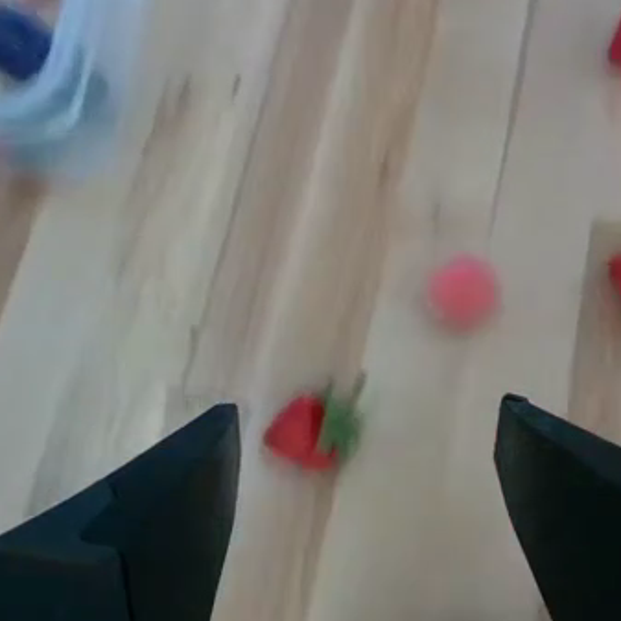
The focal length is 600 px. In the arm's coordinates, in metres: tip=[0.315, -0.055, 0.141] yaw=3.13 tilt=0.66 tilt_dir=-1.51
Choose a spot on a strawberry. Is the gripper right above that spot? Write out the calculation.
Strawberry: at (306, 428)
Going straight down, the gripper lands at: (355, 477)
Error right in the image ≈ -0.019 m
Error up in the image ≈ 0.017 m
Image right, in the arm's axes = (cos(yaw), sin(yaw)) = (cos(3.13), sin(3.13)) = (-1.000, 0.012)
Image up, in the arm's axes = (-sin(yaw), cos(yaw)) = (-0.012, -1.000)
Move = error right × image right + error up × image up = -0.019 × (-1.000, 0.012) + 0.017 × (-0.012, -1.000) = (0.019, -0.017) m
Target = tip + move = (0.315, -0.055) + (0.019, -0.017) = (0.334, -0.072) m
Length of the move = √(0.019² + (-0.017)²) = 0.025 m
Lined up (within 0.02 m)? 0.025 ≥ 0.02, so no
